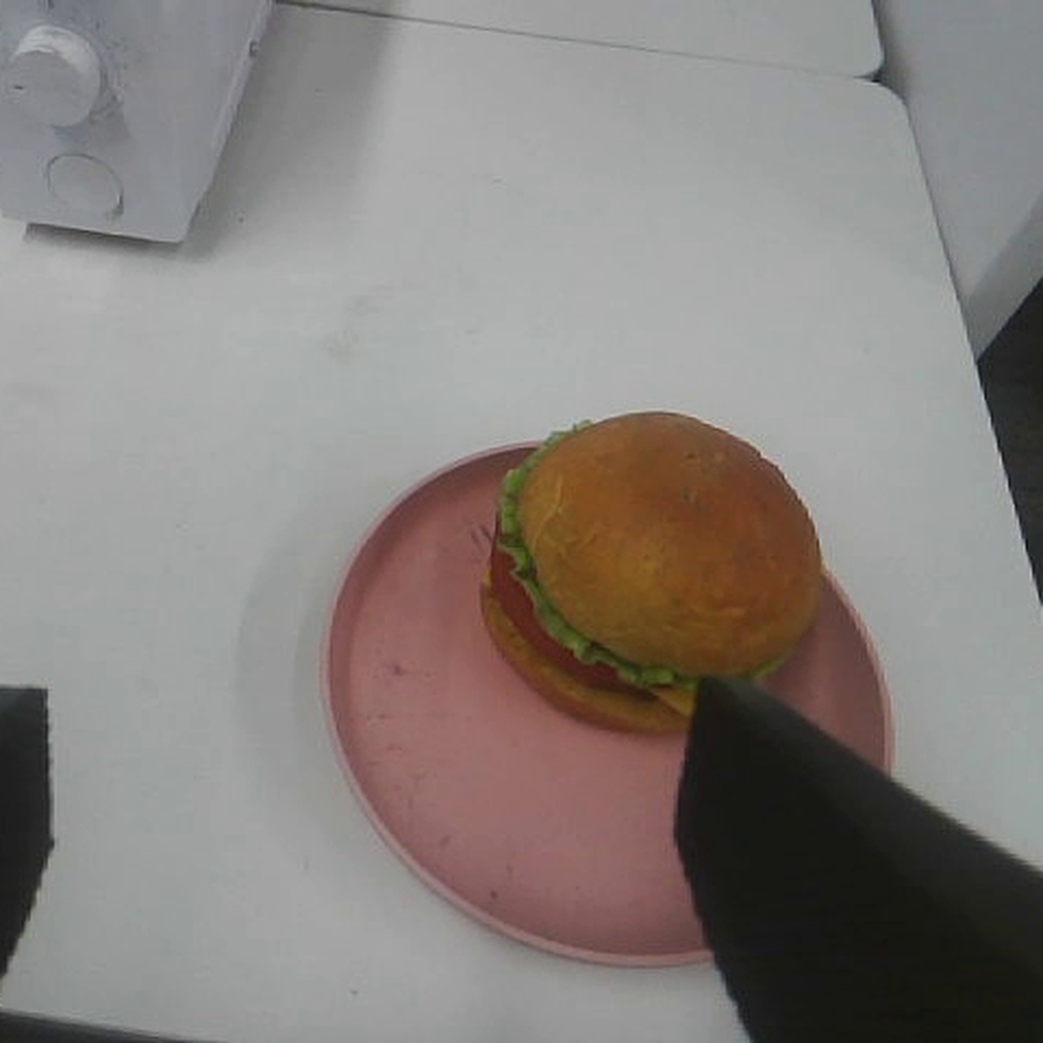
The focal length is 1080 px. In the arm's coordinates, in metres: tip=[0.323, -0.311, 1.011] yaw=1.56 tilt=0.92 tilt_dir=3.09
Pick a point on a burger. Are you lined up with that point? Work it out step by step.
Burger: pixel (661, 555)
Going straight down, the gripper lands at: (297, 1027)
Gap right in the image: about 0.113 m
Gap up in the image: about 0.128 m
Image right, in the arm's axes = (cos(yaw), sin(yaw)) = (cos(1.56), sin(1.56)) = (0.011, 1.000)
Image up, in the arm's axes = (-sin(yaw), cos(yaw)) = (-1.000, 0.011)
Move = gap right * image right + gap up * image up = 0.113 * (0.011, 1.000) + 0.128 * (-1.000, 0.011) = (-0.127, 0.114) m
New position = tip + move = (0.323, -0.311) + (-0.127, 0.114) = (0.196, -0.197) m
Distance to move = sqrt((-0.127)^2 + 0.114^2) = 0.171 m
Lined up (within 0.02 m)? 0.171 >= 0.02, so no
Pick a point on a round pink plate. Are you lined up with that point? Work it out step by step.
Round pink plate: pixel (433, 742)
Going straight down, the gripper lands at: (297, 1027)
Gap right in the image: about 0.049 m
Gap up in the image: about 0.097 m
Image right, in the arm's axes = (cos(yaw), sin(yaw)) = (cos(1.56), sin(1.56)) = (0.011, 1.000)
Image up, in the arm's axes = (-sin(yaw), cos(yaw)) = (-1.000, 0.011)
Move = gap right * image right + gap up * image up = 0.049 * (0.011, 1.000) + 0.097 * (-1.000, 0.011) = (-0.096, 0.050) m
New position = tip + move = (0.323, -0.311) + (-0.096, 0.050) = (0.227, -0.261) m
Distance to move = sqrt((-0.096)^2 + 0.050^2) = 0.108 m
Lined up (within 0.02 m)? 0.108 >= 0.02, so no
